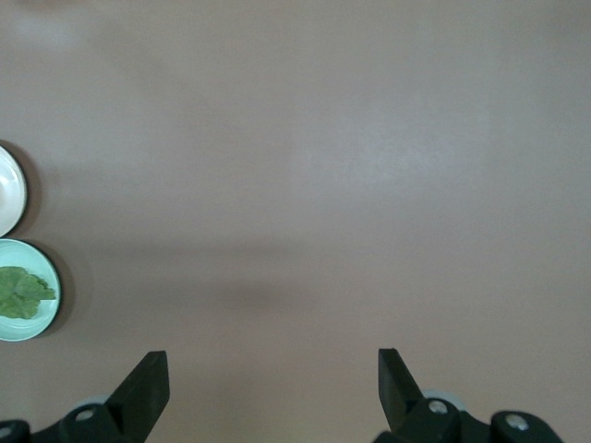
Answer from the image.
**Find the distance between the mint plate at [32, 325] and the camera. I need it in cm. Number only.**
67.6

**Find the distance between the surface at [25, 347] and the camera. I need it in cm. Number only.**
70.1

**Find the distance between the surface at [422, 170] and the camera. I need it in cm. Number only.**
61.3

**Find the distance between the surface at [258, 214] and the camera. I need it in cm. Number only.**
64.1

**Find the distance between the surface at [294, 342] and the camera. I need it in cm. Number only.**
65.8

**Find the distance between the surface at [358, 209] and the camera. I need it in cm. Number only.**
62.7

